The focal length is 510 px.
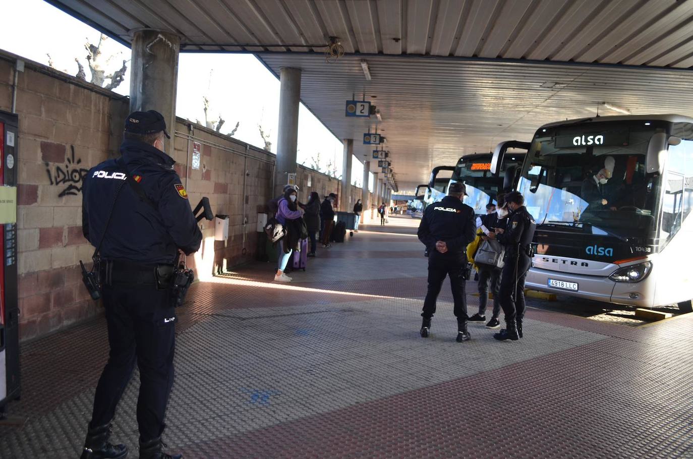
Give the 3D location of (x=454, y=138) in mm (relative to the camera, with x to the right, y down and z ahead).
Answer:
(5494, -4619, 25891)

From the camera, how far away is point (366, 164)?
4016 centimetres

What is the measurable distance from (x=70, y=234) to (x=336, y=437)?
166 inches

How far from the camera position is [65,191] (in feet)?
19.0

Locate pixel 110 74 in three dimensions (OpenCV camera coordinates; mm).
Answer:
(-9009, -5926, 19391)

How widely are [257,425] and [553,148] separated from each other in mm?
7434

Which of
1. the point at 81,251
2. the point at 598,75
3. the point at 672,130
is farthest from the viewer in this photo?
the point at 598,75

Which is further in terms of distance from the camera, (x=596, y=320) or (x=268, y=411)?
(x=596, y=320)

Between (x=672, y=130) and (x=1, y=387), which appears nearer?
(x=1, y=387)

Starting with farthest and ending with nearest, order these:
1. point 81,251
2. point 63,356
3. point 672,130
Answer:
1. point 672,130
2. point 81,251
3. point 63,356

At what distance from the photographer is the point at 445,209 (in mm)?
6188

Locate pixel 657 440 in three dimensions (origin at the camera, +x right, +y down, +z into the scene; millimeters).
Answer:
(2360, 1600, 3846)

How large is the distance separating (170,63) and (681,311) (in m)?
9.99

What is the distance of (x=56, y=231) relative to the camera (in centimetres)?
571

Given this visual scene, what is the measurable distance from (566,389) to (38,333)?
549 cm

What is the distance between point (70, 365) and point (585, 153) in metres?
8.05

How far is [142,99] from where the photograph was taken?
302 inches

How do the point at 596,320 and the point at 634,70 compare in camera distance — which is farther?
the point at 634,70

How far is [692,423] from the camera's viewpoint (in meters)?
4.22

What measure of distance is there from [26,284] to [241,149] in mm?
6958

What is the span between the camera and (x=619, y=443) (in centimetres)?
375

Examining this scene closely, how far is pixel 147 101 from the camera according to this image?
7645mm

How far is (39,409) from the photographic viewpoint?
375 centimetres
